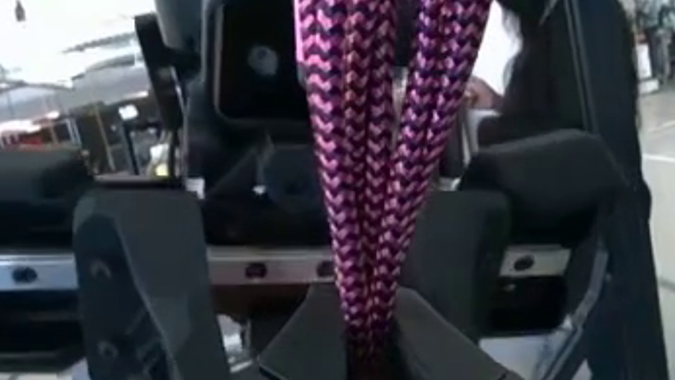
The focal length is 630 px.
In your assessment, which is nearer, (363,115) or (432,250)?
(363,115)

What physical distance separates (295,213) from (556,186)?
0.251 ft

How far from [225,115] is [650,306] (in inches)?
22.98

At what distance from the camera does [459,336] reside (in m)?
0.085

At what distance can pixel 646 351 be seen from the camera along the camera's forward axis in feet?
2.098

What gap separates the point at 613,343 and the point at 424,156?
0.638 m

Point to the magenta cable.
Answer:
(379, 156)

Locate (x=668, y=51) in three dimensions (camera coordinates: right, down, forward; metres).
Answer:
(2.585, -1.081, 5.092)

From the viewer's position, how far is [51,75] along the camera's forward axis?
4.800 metres

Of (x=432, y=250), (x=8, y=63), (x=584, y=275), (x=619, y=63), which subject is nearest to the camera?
(x=432, y=250)

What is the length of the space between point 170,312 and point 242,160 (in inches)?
2.38

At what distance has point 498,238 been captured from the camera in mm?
174

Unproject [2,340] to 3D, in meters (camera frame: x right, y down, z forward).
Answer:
(-0.096, 0.043, 0.175)

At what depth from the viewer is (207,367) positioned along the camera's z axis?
12.9cm

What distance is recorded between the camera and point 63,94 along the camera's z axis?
4834 mm

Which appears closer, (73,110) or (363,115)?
(363,115)

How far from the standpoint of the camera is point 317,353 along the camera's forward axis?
7.8cm

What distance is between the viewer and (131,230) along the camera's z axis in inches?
5.84
